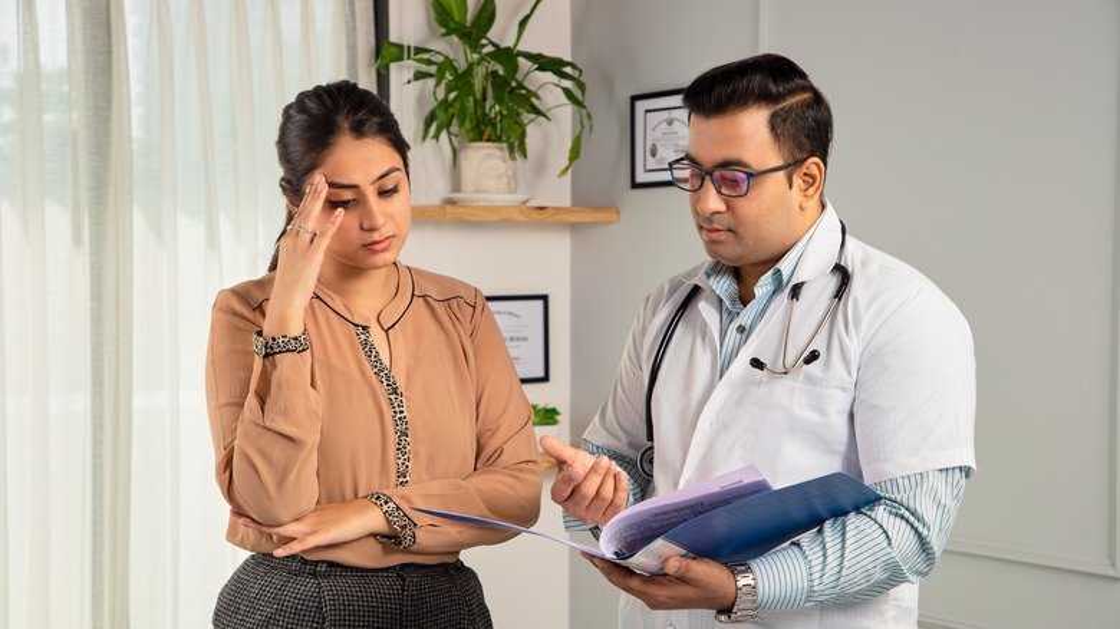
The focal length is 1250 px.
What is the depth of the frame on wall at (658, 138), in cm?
376.2
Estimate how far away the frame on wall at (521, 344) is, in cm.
395.5
